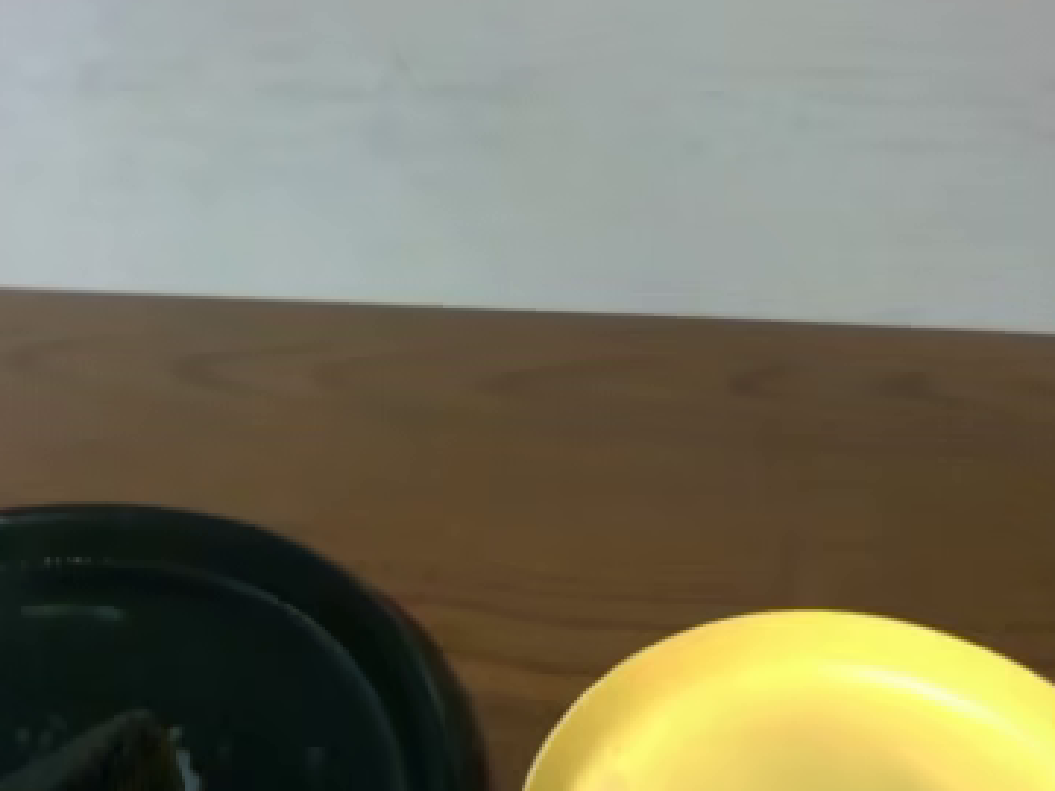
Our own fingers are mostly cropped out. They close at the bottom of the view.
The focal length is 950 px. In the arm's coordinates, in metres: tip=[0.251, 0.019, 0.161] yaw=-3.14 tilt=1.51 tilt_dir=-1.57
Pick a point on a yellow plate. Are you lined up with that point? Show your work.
Yellow plate: pixel (822, 783)
Going straight down, the gripper lands: below the image
Offset right in the image ≈ 0.060 m
Offset up in the image ≈ 0.141 m
Image right, in the arm's axes = (cos(yaw), sin(yaw)) = (cos(-3.14), sin(-3.14)) = (-1.000, -0.002)
Image up, in the arm's axes = (-sin(yaw), cos(yaw)) = (0.002, -1.000)
Move = offset right × image right + offset up × image up = 0.060 × (-1.000, -0.002) + 0.141 × (0.002, -1.000) = (-0.060, -0.141) m
New position = tip + move = (0.251, 0.019) + (-0.060, -0.141) = (0.191, -0.122) m
Distance to move = √((-0.060)² + (-0.141)²) = 0.153 m
Lined up (within 0.02 m)? 0.153 ≥ 0.02, so no
